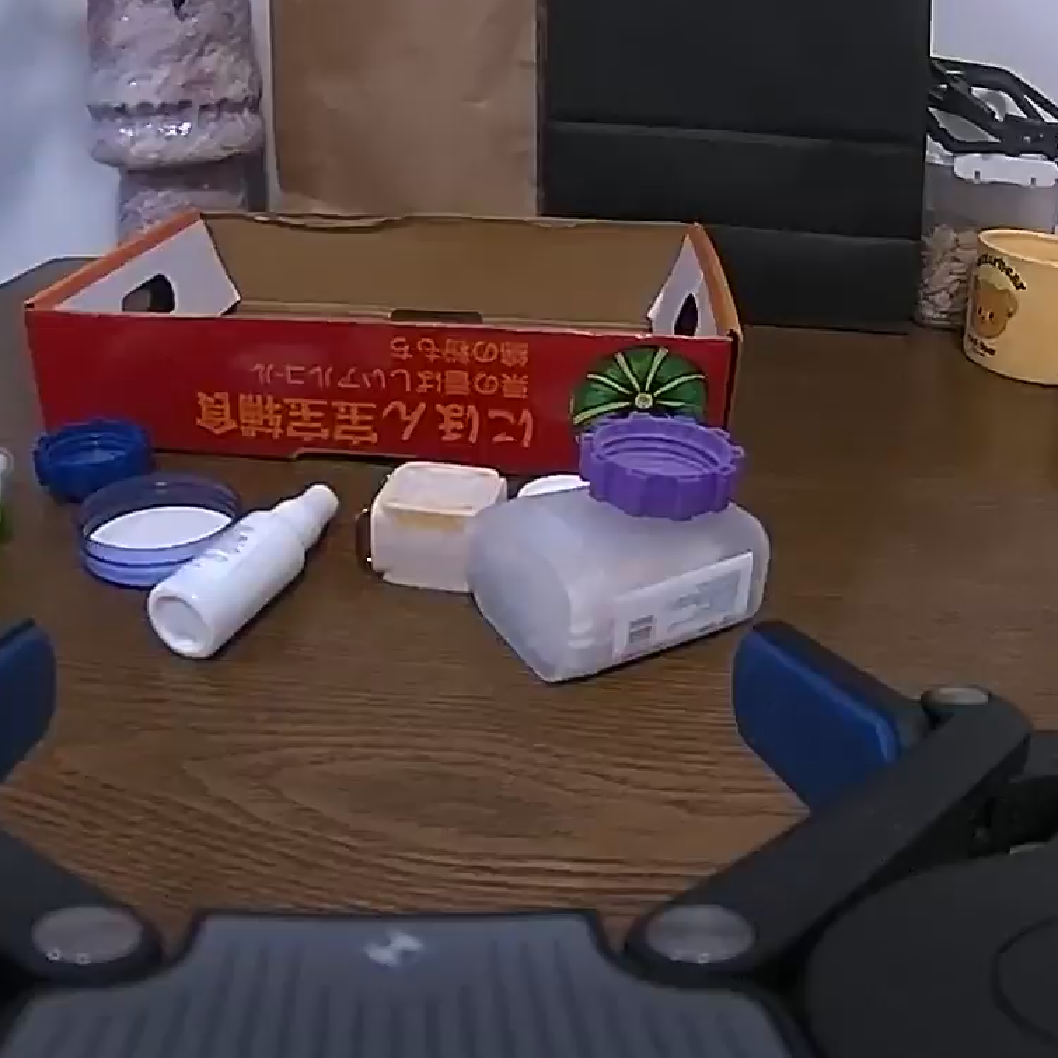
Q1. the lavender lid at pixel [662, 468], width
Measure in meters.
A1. 0.052 meters

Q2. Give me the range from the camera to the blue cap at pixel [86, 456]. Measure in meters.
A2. 0.463 meters

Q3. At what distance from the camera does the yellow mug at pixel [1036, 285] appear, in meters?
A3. 0.540 meters

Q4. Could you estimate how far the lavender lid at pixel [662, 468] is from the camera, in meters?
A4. 0.324 meters

